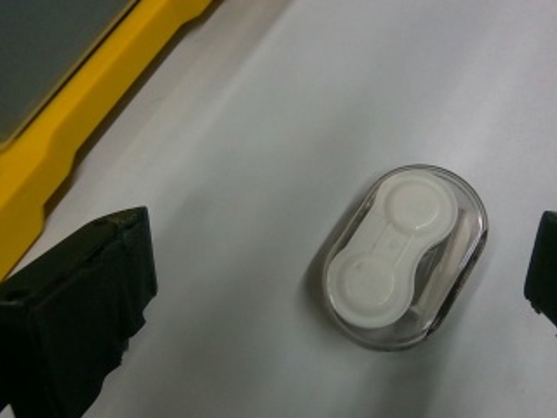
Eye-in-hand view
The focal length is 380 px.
In the actual world, the spot at pixel 174,300 is how far from the point at 13,114? They're about 9.1 centimetres apart.
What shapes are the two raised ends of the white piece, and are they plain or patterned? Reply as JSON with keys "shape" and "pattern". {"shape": "round", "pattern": "plain"}
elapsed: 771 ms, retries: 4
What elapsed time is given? 771 ms
Would you say the point at 13,114 sits under 20 centimetres away from the camera? Answer yes or no. Yes
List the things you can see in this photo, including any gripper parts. contact lens case, yellow-framed object, black gripper fingers, white surface
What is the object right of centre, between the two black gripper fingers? a contact lens case
